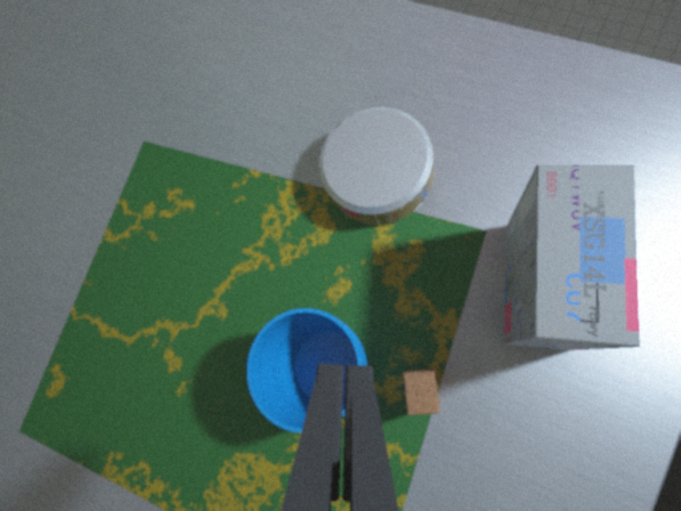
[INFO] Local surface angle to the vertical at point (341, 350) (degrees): 90°
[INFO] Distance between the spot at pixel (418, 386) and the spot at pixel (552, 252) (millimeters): 113 mm
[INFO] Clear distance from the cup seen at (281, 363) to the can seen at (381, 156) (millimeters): 78 mm
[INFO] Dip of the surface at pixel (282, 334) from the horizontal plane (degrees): 83°
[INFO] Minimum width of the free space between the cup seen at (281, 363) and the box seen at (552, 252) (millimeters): 90 mm
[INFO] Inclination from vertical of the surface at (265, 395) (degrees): 4°
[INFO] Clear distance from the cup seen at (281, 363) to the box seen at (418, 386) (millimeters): 23 mm
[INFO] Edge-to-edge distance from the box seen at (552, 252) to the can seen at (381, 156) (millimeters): 62 mm
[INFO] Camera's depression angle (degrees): 72°
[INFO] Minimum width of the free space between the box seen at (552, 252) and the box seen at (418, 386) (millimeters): 51 mm
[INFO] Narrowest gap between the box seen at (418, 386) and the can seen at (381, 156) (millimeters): 111 mm
